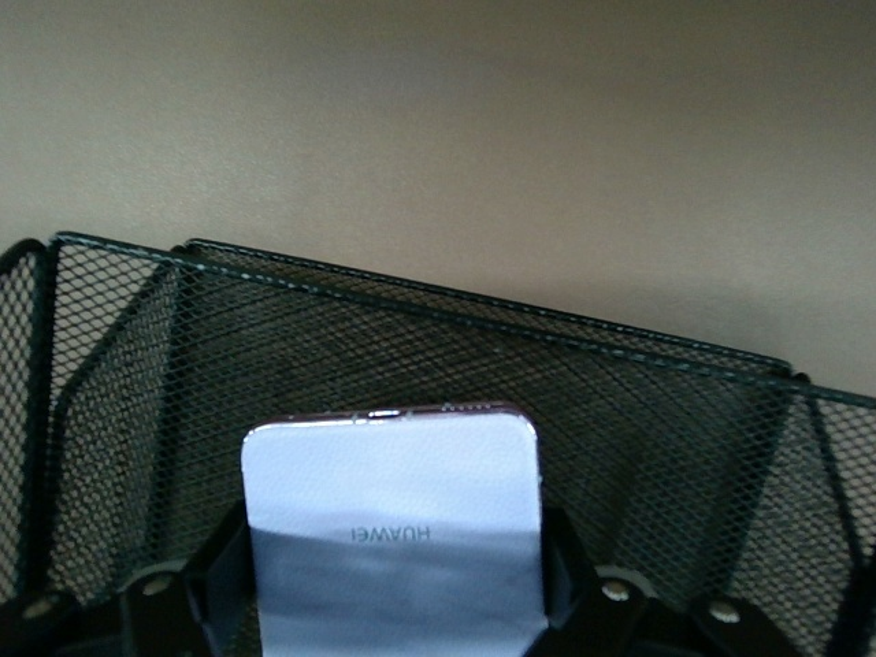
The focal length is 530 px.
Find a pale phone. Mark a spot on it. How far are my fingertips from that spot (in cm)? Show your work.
Where the fingertips would meet: at (406, 523), depth ≈ 16.4 cm
Pale phone: at (393, 516), depth ≈ 12.6 cm
Forward = object depth − fingertip depth = 12.6 − 16.4 = -3.8 cm
Right of the fingertips ≈ -0.1 cm
Down from the fingertips ≈ -1.5 cm
Straight-line distance = √(forward² + right² + down²) = √((-3.8)² + (-0.1)² + (-1.5)²) = 4.1 cm
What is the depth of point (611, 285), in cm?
20.0
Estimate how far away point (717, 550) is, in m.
0.21
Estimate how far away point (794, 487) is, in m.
0.20
